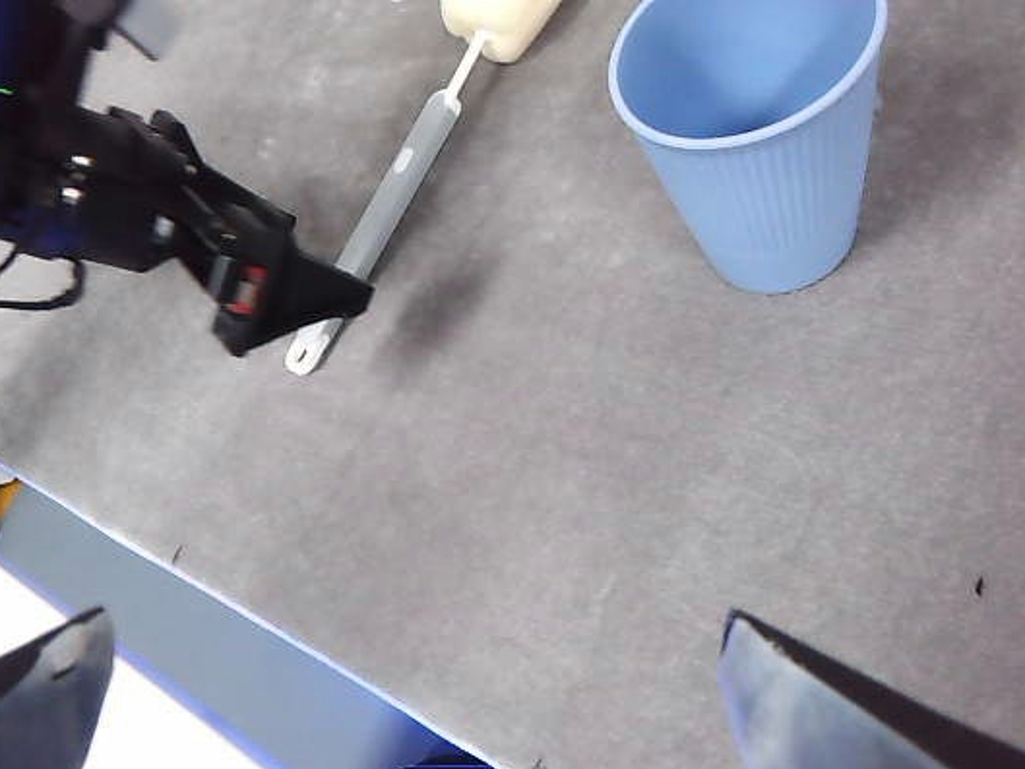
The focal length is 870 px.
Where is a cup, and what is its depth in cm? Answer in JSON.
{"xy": [756, 136], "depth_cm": 25.9}
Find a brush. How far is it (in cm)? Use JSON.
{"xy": [398, 194], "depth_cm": 46.3}
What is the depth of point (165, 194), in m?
0.329
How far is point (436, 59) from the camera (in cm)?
49.8
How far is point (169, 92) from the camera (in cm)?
61.3
